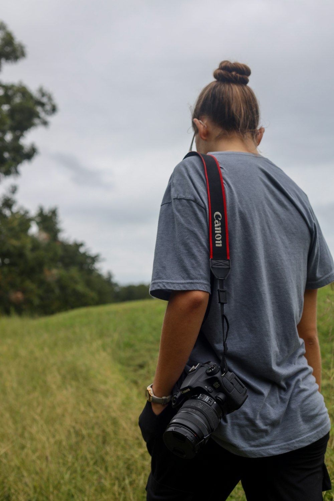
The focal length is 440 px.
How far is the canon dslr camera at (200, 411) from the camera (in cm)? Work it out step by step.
Opposite edges: (234, 373), (166, 447)
True span: about 28.3 cm
Span in pixels = sqrt((234 - 166)^2 + (447 - 373)^2) = 100 px
Distance = focal length * true span / span in pixels = 440 * 28.3 / 100 = 124.5 cm
